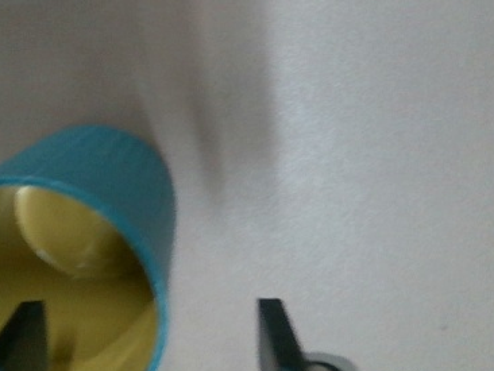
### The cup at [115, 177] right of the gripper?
No.

